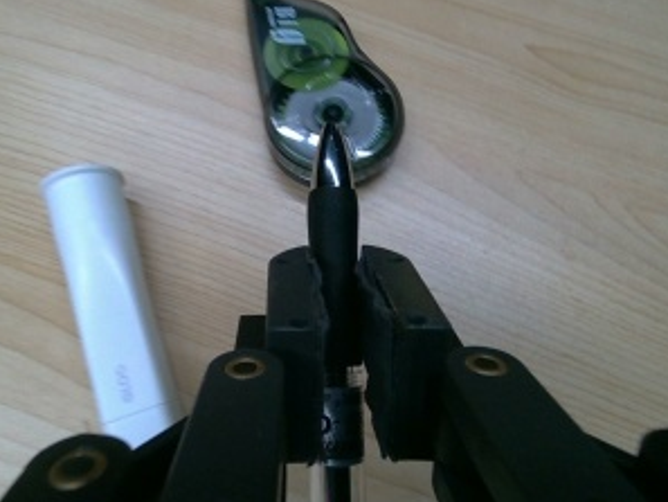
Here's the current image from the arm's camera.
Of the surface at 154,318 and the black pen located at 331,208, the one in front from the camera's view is the black pen located at 331,208.
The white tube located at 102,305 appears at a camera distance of 0.138m.
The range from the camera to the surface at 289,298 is 0.083m.
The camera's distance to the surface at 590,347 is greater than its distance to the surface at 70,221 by 0.028m.
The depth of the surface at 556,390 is 0.165m.
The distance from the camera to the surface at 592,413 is 0.164m.
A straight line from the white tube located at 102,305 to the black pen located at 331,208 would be 0.081m long.
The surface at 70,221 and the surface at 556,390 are 0.163m apart.
